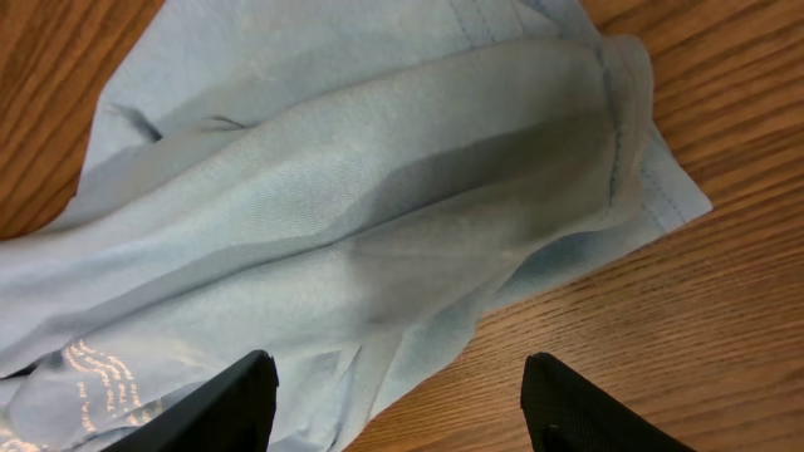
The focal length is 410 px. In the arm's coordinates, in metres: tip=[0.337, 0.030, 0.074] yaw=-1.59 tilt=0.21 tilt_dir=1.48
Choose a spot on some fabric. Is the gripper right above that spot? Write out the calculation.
Fabric: at (378, 162)
Spot straight below the gripper: (431, 261)
Offset right in the picture ≈ -0.021 m
Offset up in the picture ≈ 0.033 m
Picture right, in the arm's axes = (cos(yaw), sin(yaw)) = (cos(-1.59), sin(-1.59)) = (-0.019, -1.000)
Picture up, in the arm's axes = (-sin(yaw), cos(yaw)) = (1.000, -0.019)
Move = offset right × picture right + offset up × picture up = -0.021 × (-0.019, -1.000) + 0.033 × (1.000, -0.019) = (0.033, 0.020) m
Goal = tip + move = (0.337, 0.030) + (0.033, 0.020) = (0.370, 0.050) m
Distance to move = √(0.033² + 0.020²) = 0.039 m
Lined up (within 0.02 m)? 0.039 ≥ 0.02, so no
